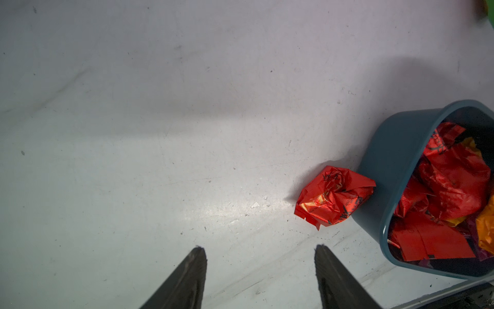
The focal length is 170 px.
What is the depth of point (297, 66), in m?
0.170
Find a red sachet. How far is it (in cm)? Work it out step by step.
Location: (338, 189)
Endpoints: (307, 221), (356, 173)
Apparent size = sqrt((356 - 307)**2 + (221 - 173)**2) = 69 px
Actual size ~ 7.4 cm
Distance from the camera = focal length * actual size / apparent size = 170 * 7.4 / 69 = 18.2 cm
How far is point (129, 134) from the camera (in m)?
0.150
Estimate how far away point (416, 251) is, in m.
0.167
